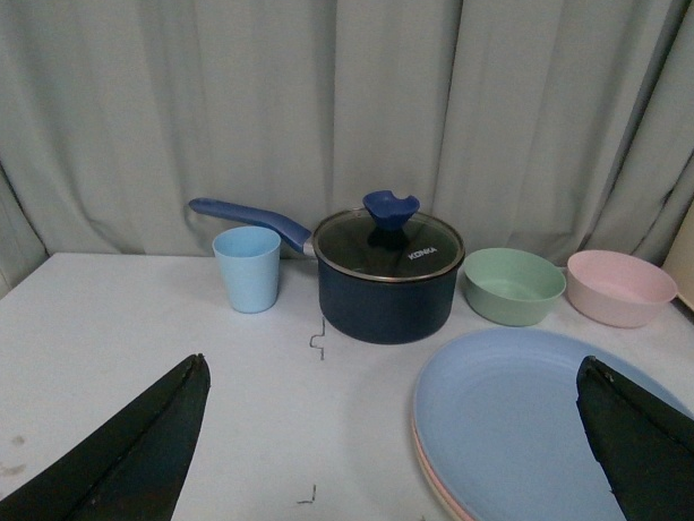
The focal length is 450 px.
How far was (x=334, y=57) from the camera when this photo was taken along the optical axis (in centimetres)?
48.7

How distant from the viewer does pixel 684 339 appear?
1.730 ft

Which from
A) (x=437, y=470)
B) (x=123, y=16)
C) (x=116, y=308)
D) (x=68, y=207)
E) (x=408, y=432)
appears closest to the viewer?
(x=437, y=470)

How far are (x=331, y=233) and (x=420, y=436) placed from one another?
25.0 centimetres

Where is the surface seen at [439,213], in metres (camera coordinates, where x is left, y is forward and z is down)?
(-0.120, 0.588, -0.061)

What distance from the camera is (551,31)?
18.29 inches

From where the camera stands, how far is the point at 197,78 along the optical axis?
19.75 inches

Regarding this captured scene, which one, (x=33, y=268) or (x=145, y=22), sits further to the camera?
(x=33, y=268)

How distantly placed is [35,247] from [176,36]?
362 mm

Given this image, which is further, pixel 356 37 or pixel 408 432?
pixel 356 37

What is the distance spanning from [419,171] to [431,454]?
1.102ft

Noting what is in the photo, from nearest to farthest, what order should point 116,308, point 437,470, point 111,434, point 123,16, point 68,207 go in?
1. point 111,434
2. point 437,470
3. point 123,16
4. point 116,308
5. point 68,207

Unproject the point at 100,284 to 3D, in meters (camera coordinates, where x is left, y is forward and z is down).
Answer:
(0.324, 0.587, 0.032)

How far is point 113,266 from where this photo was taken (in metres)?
0.62

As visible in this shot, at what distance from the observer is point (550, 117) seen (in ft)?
1.74

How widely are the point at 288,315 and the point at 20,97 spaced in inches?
15.26

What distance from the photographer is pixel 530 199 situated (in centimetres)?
58.8

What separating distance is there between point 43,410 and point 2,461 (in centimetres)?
5.3

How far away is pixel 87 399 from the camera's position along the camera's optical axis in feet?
1.40

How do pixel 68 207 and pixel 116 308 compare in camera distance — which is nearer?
pixel 116 308

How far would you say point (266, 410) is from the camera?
417mm

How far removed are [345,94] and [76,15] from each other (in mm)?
292

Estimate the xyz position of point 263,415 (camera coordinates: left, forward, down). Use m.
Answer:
(0.077, 0.412, 0.142)
